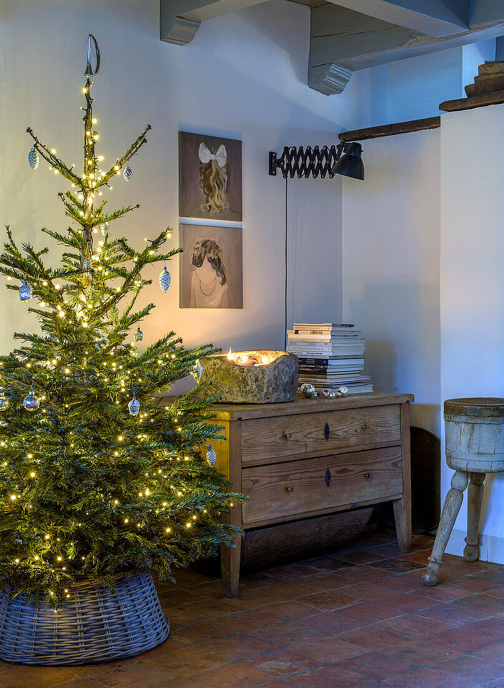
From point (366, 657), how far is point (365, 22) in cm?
318

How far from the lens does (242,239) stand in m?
4.12

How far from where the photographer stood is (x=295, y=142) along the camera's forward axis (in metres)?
4.41

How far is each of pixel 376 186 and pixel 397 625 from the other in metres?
2.56

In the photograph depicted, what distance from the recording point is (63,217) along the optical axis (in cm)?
343

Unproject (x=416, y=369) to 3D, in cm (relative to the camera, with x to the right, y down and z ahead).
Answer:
(92, 14, 440)

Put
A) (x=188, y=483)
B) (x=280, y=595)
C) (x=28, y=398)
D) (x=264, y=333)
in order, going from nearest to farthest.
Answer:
(x=28, y=398), (x=188, y=483), (x=280, y=595), (x=264, y=333)

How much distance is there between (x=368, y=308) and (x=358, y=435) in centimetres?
111

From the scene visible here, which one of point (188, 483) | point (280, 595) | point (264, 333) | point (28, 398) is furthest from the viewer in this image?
point (264, 333)

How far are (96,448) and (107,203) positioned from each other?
1367 mm

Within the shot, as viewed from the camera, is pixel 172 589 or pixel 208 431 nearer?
pixel 208 431

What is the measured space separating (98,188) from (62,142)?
27cm

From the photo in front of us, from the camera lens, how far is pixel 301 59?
4422mm

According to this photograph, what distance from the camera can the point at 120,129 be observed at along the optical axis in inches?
142

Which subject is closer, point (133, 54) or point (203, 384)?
point (203, 384)

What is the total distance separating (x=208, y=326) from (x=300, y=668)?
186 cm

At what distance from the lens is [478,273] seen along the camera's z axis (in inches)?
149

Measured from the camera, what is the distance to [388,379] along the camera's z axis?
4.52 metres

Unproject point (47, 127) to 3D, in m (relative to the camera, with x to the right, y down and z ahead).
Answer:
(-0.87, -0.93, 3.38)

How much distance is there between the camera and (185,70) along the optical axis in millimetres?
3857

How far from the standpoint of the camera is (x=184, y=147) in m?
3.83

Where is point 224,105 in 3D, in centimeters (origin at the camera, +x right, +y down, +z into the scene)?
(-14, -122, 403)

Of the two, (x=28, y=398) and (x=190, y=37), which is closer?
(x=28, y=398)
